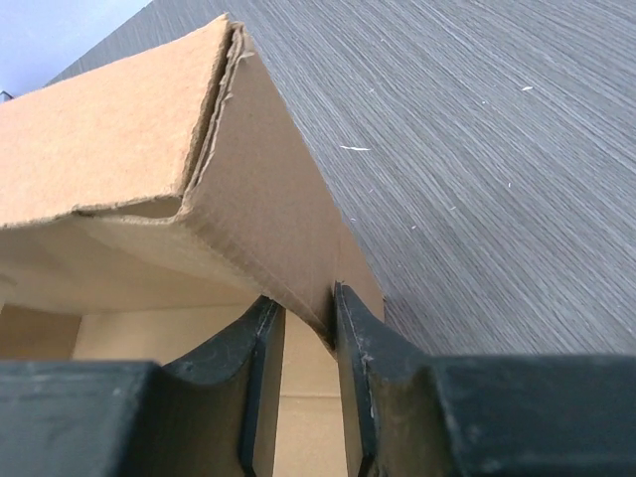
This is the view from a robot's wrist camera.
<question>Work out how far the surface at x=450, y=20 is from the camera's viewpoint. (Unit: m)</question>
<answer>0.312 m.</answer>
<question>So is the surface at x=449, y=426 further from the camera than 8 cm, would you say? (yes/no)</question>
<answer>No.</answer>
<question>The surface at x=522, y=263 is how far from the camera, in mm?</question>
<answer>219 mm.</answer>
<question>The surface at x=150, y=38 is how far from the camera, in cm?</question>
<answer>49.6 cm.</answer>
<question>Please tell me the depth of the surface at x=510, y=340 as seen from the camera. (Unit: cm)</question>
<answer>20.6 cm.</answer>
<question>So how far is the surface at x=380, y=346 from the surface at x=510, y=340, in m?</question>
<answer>0.153 m.</answer>
